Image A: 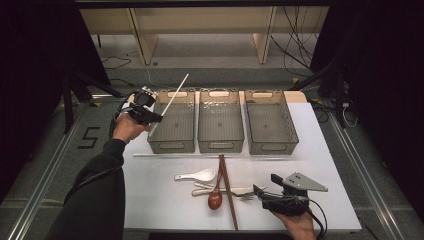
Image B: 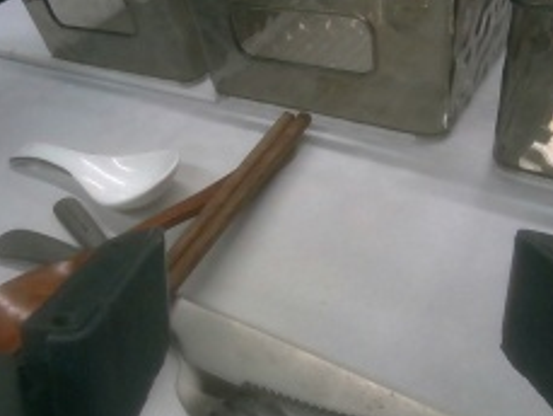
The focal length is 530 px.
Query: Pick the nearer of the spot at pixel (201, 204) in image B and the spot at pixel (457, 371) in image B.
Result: spot at pixel (457, 371) in image B
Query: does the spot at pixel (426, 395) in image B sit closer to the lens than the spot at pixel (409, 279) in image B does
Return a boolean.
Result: true
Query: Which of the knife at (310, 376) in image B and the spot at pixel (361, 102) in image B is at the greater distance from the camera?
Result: spot at pixel (361, 102) in image B
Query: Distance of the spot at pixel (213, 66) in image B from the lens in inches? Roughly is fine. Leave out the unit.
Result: 12
